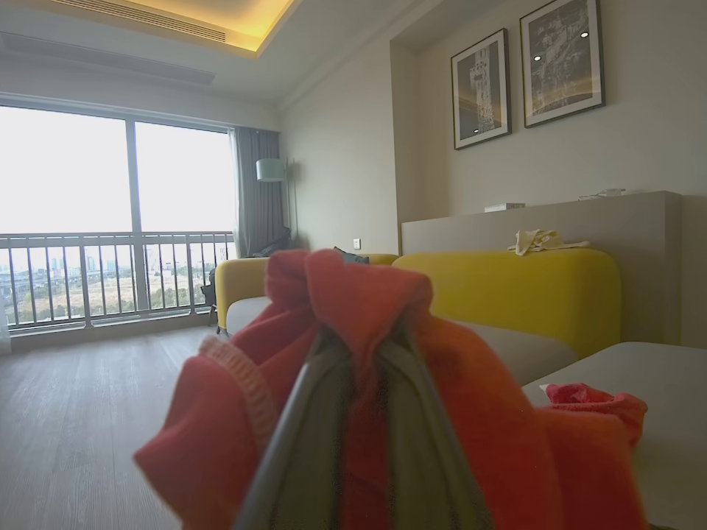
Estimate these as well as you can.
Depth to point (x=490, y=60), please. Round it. Close to 2.0m.
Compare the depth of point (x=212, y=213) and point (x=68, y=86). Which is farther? point (x=212, y=213)
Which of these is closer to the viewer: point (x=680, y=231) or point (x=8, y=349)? Point (x=680, y=231) is in front.
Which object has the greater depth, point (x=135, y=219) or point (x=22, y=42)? point (x=135, y=219)
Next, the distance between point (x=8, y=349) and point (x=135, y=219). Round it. 1.3m
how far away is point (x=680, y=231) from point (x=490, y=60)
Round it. I'd say 1.4m.
